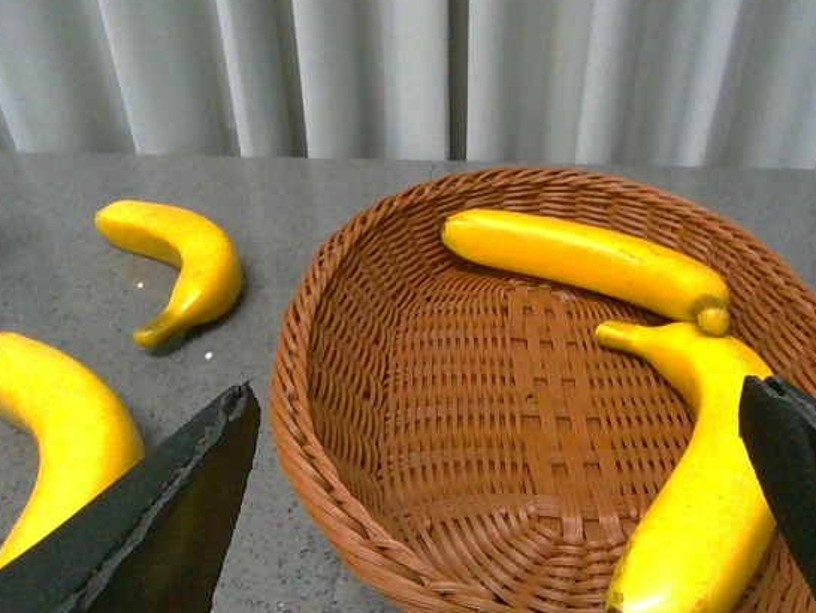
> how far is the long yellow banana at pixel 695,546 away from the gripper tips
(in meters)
Right now, the long yellow banana at pixel 695,546 is 0.136 metres from the gripper tips.
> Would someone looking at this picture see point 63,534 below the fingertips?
Yes.
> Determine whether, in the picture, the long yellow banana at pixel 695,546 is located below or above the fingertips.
In the picture, the long yellow banana at pixel 695,546 is below the fingertips.
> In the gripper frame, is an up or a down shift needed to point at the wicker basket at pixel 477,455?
To aim directly at the wicker basket at pixel 477,455, the end effector must shift, in its own frame, down.
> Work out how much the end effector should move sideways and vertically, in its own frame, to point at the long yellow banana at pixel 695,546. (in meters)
The sideways and vertical offset from the gripper's axis to the long yellow banana at pixel 695,546 is 0.076 metres right and 0.104 metres down.
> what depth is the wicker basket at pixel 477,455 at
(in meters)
Measured from the camera, the wicker basket at pixel 477,455 is 0.274 metres away.
